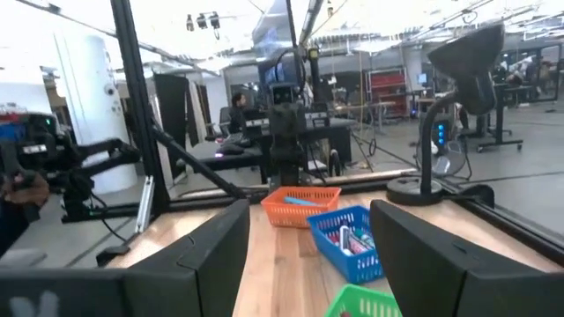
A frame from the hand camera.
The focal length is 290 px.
How much left-right adjustment before the fingers are lined up with the blue basket near 359,267, in cm? Number only. Use signs: + is right.
9.0
How far above or below the gripper's pointing line does the green basket near 359,300 sit in the in-hand camera, in cm? Number only. Positive means down.
19.2
What's the forward offset of the blue basket near 359,267 from the fingertips along the tool axis, in cm? Number only.
21.6
State the up/down offset of the blue basket near 359,267 from the gripper's pointing line in the gripper's own frame. [cm] Number only. Use signs: + is down.
21.7
